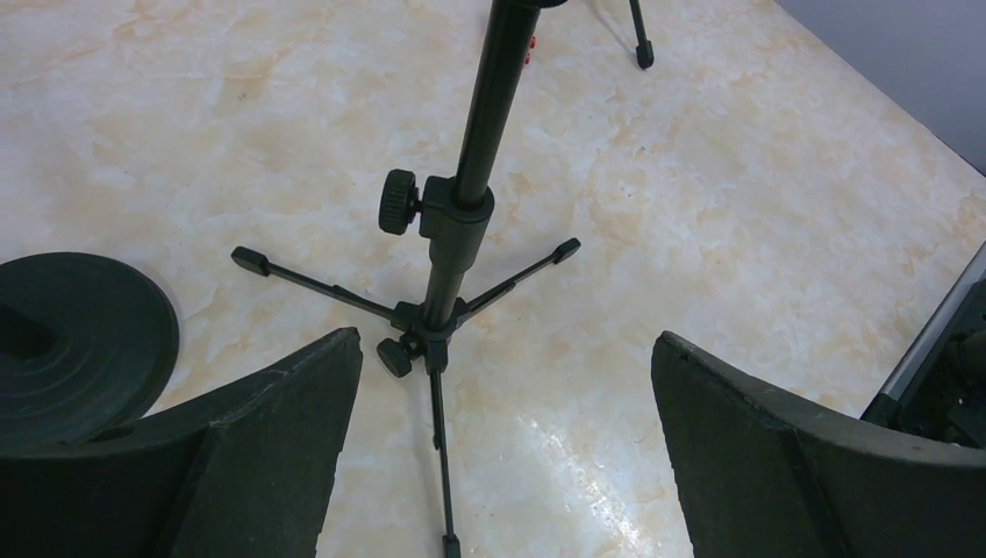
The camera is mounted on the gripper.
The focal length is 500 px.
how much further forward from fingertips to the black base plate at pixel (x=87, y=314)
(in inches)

About 2.6in

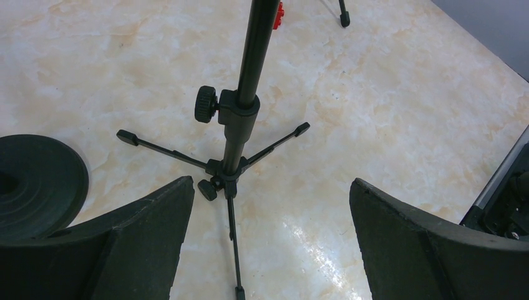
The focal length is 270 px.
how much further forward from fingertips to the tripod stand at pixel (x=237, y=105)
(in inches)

About 1.4in

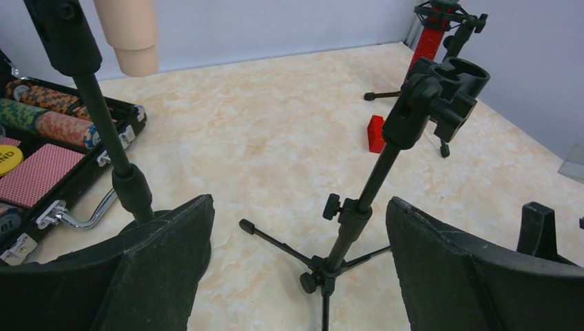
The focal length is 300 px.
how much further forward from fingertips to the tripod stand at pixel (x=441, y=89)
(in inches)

About 1.7in

